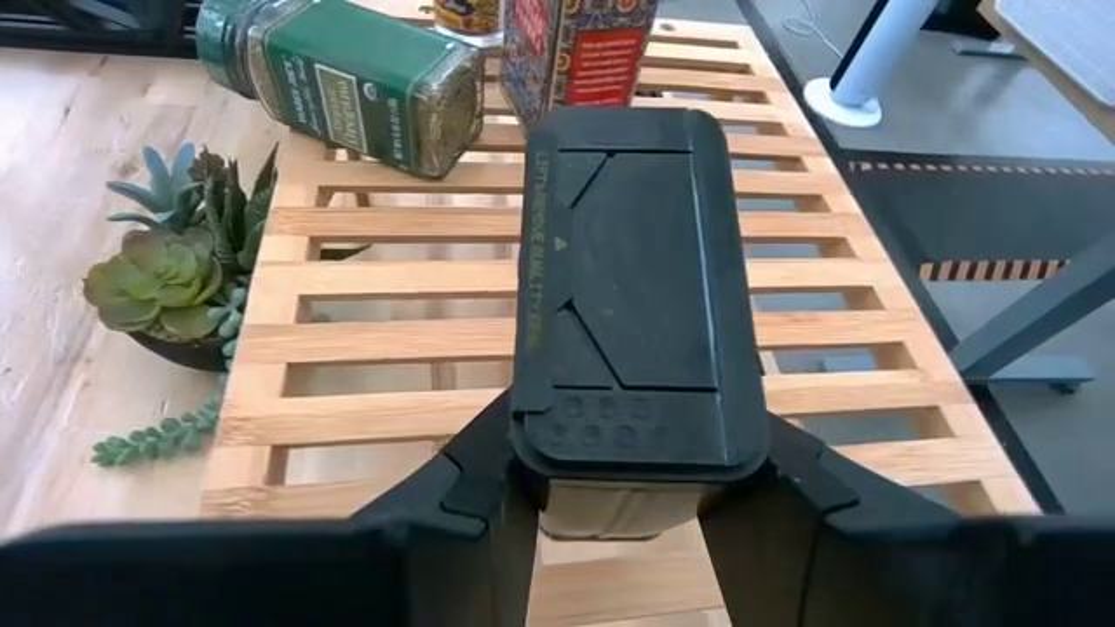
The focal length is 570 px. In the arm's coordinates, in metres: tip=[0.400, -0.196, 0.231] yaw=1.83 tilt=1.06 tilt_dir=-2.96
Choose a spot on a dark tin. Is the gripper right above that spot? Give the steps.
Dark tin: pixel (636, 298)
Spot straight below the gripper: (609, 406)
Gap right in the picture ≈ -0.006 m (measured parallel to the ground, though from here the point appears right of the landing spot)
Gap up in the picture ≈ -0.009 m (measured parallel to the ground, though from here the point appears above the landing spot)
Picture right, in the arm's axes = (cos(yaw), sin(yaw)) = (cos(1.83), sin(1.83)) = (-0.256, 0.967)
Picture up, in the arm's axes = (-sin(yaw), cos(yaw)) = (-0.967, -0.256)
Move = gap right × picture right + gap up × picture up = -0.006 × (-0.256, 0.967) + (-0.009) × (-0.967, -0.256) = (0.010, -0.003) m
Target = tip + move = (0.400, -0.196) + (0.010, -0.003) = (0.410, -0.199) m
Length of the move = √(0.010² + (-0.003)²) = 0.010 m
Lined up (within 0.02 m)? 0.010 < 0.02, so yes
